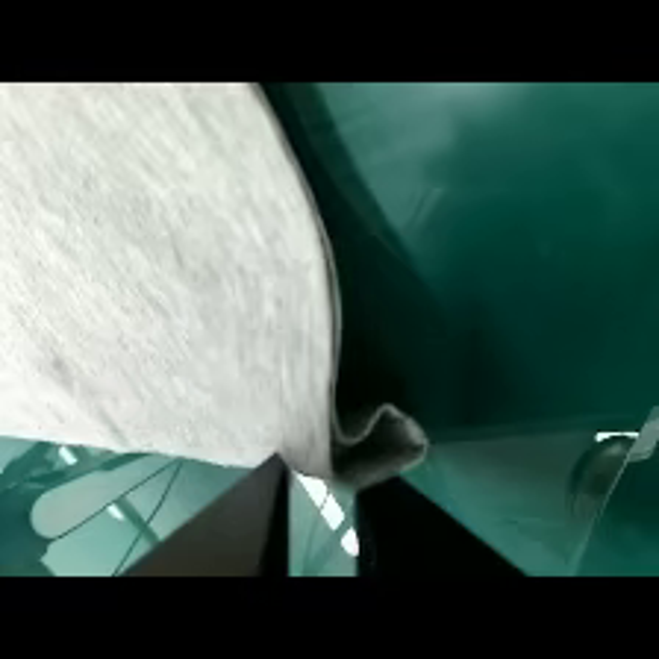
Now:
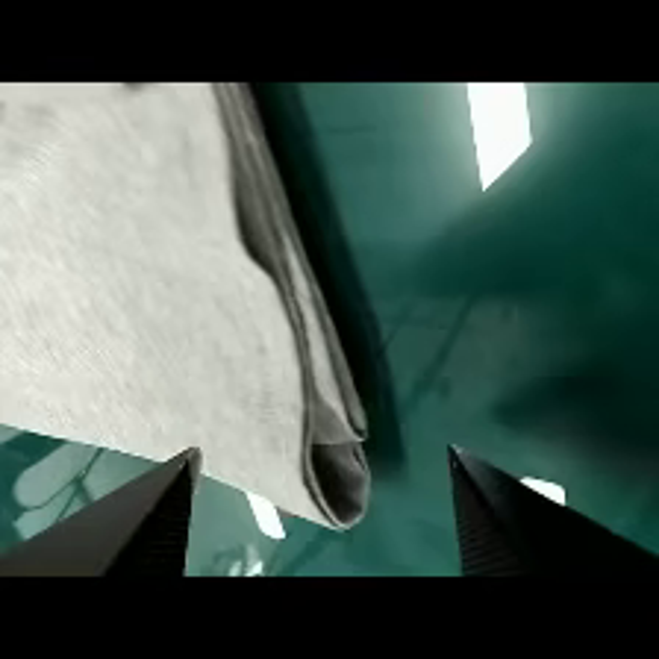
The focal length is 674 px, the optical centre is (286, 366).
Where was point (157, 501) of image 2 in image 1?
on the gripper
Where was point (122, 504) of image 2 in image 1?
on the gripper
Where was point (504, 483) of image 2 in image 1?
on the gripper
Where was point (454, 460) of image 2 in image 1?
on the gripper
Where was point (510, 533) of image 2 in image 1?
on the gripper
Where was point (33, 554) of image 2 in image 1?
on the gripper
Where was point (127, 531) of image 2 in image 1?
on the gripper
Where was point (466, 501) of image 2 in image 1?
on the gripper
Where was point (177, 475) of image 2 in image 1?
on the gripper
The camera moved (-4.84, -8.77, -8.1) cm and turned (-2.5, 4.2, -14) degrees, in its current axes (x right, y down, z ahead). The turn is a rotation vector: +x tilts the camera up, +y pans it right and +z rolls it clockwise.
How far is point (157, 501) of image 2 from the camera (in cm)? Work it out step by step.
Match in image 1: it moves with the camera, so can't triangulate
Estimated depth ≈ 13.4 cm
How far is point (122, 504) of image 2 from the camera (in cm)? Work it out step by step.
Match in image 1: it moves with the camera, so can't triangulate
Estimated depth ≈ 13.2 cm
